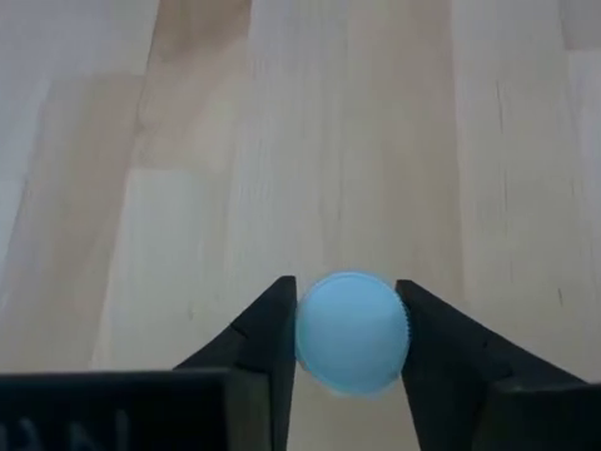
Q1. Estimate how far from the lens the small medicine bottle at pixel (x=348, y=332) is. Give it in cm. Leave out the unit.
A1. 8.9

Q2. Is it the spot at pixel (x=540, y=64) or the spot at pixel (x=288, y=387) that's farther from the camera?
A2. spot at pixel (x=540, y=64)

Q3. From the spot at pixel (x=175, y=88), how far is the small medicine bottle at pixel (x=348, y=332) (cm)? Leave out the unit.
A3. 14.9

